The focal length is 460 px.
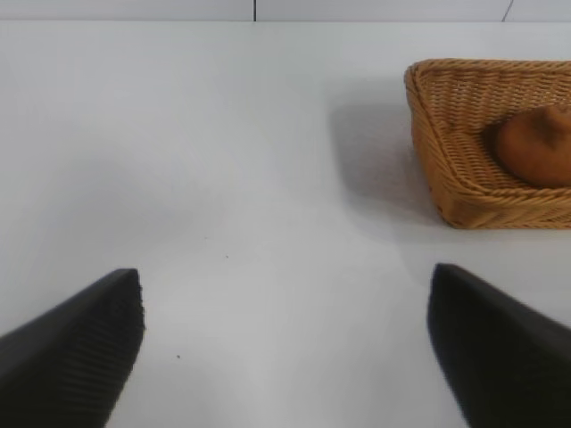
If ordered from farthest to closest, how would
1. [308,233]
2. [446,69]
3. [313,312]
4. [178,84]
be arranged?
[178,84] > [446,69] > [308,233] > [313,312]

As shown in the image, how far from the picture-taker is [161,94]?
55.4 cm

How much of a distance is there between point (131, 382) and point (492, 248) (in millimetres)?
333

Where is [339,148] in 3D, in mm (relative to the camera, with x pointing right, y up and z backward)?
(54, 60, -516)

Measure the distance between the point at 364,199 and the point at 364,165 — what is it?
49 mm

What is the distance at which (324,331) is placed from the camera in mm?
372

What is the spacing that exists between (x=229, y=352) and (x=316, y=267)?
0.106 metres

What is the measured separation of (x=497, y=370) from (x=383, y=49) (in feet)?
2.013

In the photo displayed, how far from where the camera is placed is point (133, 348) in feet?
0.383

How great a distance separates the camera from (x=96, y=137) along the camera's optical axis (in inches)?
19.78

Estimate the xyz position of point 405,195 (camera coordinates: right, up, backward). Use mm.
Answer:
(117, 6, -474)

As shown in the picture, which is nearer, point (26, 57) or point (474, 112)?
point (474, 112)

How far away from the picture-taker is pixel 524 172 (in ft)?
1.535

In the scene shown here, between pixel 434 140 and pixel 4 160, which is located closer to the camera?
pixel 434 140

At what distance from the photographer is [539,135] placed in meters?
0.451

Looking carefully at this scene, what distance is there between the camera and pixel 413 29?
68.3 cm

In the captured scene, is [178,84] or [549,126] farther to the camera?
[178,84]

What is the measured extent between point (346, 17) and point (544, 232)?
0.415 metres

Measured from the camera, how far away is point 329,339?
368 mm

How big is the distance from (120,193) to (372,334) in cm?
27.2

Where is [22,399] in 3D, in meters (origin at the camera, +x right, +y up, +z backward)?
(-0.041, -0.030, -0.071)

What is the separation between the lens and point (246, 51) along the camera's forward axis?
62.2 centimetres

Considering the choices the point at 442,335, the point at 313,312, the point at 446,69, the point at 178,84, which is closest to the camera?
the point at 442,335
